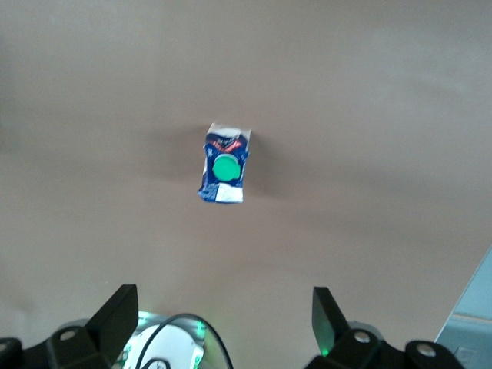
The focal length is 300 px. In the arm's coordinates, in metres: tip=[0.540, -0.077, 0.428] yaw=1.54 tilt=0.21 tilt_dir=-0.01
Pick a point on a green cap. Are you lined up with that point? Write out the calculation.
Green cap: pixel (226, 169)
Spot straight below the gripper: (236, 174)
Gap right in the image ≈ -0.013 m
Gap up in the image ≈ 0.007 m
Image right, in the arm's axes = (cos(yaw), sin(yaw)) = (cos(1.54), sin(1.54)) = (0.031, 1.000)
Image up, in the arm's axes = (-sin(yaw), cos(yaw)) = (-1.000, 0.031)
Move = gap right × image right + gap up × image up = -0.013 × (0.031, 1.000) + 0.007 × (-1.000, 0.031) = (-0.007, -0.013) m
Target = tip + move = (0.540, -0.077) + (-0.007, -0.013) = (0.533, -0.090) m
Length of the move = √((-0.007)² + (-0.013)²) = 0.015 m
Lined up (within 0.02 m)? 0.015 < 0.02, so yes
